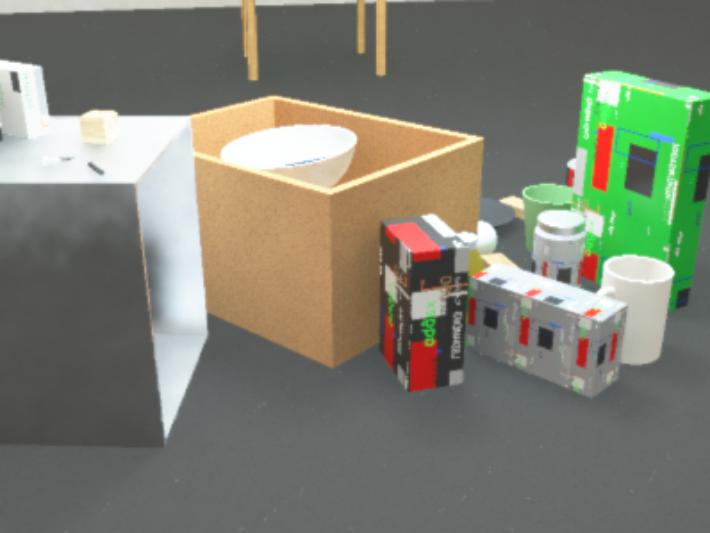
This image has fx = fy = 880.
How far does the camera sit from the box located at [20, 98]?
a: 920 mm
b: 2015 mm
a: 920 mm
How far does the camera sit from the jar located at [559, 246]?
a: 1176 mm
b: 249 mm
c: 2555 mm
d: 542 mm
a: 1176 mm
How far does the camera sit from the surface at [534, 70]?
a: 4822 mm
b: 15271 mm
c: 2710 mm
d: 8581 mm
c: 2710 mm
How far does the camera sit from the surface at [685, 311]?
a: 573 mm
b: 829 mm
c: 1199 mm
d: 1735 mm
c: 1199 mm
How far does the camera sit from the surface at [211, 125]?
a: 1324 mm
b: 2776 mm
a: 1324 mm
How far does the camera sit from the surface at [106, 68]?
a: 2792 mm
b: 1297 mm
a: 2792 mm
